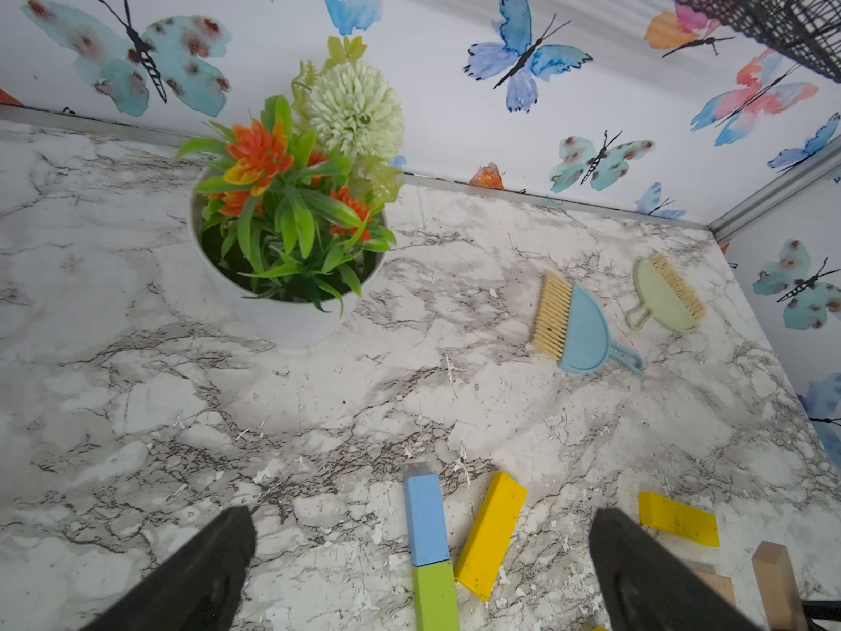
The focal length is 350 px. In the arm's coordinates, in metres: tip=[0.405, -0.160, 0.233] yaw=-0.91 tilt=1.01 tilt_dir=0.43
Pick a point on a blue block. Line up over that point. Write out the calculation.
Blue block: pixel (422, 489)
Spot straight below the gripper: (322, 525)
Gap right in the image ≈ 0.077 m
Gap up in the image ≈ 0.025 m
Image right, in the arm's axes = (cos(yaw), sin(yaw)) = (cos(-0.91), sin(-0.91)) = (0.614, -0.790)
Image up, in the arm's axes = (-sin(yaw), cos(yaw)) = (0.790, 0.614)
Move = gap right × image right + gap up × image up = 0.077 × (0.614, -0.790) + 0.025 × (0.790, 0.614) = (0.067, -0.045) m
Target = tip + move = (0.405, -0.160) + (0.067, -0.045) = (0.472, -0.205) m
Length of the move = √(0.067² + (-0.045)²) = 0.081 m
Lined up before moving (within 0.02 m)? 0.081 ≥ 0.02, so no
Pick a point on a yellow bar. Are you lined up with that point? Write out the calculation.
Yellow bar: pixel (489, 540)
Spot straight below the gripper: (322, 525)
Gap right in the image ≈ 0.136 m
Gap up in the image ≈ -0.011 m
Image right, in the arm's axes = (cos(yaw), sin(yaw)) = (cos(-0.91), sin(-0.91)) = (0.614, -0.790)
Image up, in the arm's axes = (-sin(yaw), cos(yaw)) = (0.790, 0.614)
Move = gap right × image right + gap up × image up = 0.136 × (0.614, -0.790) + (-0.011) × (0.790, 0.614) = (0.075, -0.114) m
Target = tip + move = (0.405, -0.160) + (0.075, -0.114) = (0.480, -0.274) m
Length of the move = √(0.075² + (-0.114)²) = 0.136 m
Lined up (within 0.02 m)? 0.136 ≥ 0.02, so no
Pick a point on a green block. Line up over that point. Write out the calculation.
Green block: pixel (437, 612)
Spot straight below the gripper: (322, 525)
Gap right in the image ≈ 0.089 m
Gap up in the image ≈ -0.054 m
Image right, in the arm's axes = (cos(yaw), sin(yaw)) = (cos(-0.91), sin(-0.91)) = (0.614, -0.790)
Image up, in the arm's axes = (-sin(yaw), cos(yaw)) = (0.790, 0.614)
Move = gap right × image right + gap up × image up = 0.089 × (0.614, -0.790) + (-0.054) × (0.790, 0.614) = (0.012, -0.103) m
Target = tip + move = (0.405, -0.160) + (0.012, -0.103) = (0.417, -0.263) m
Length of the move = √(0.012² + (-0.103)²) = 0.104 m
Lined up before moving (within 0.02 m)? 0.104 ≥ 0.02, so no
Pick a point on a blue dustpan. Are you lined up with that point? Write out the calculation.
Blue dustpan: pixel (591, 345)
Spot straight below the gripper: (322, 525)
Gap right in the image ≈ 0.301 m
Gap up in the image ≈ 0.184 m
Image right, in the arm's axes = (cos(yaw), sin(yaw)) = (cos(-0.91), sin(-0.91)) = (0.614, -0.790)
Image up, in the arm's axes = (-sin(yaw), cos(yaw)) = (0.790, 0.614)
Move = gap right × image right + gap up × image up = 0.301 × (0.614, -0.790) + 0.184 × (0.790, 0.614) = (0.330, -0.125) m
Target = tip + move = (0.405, -0.160) + (0.330, -0.125) = (0.735, -0.285) m
Length of the move = √(0.330² + (-0.125)²) = 0.353 m
Lined up (within 0.02 m)? 0.353 ≥ 0.02, so no
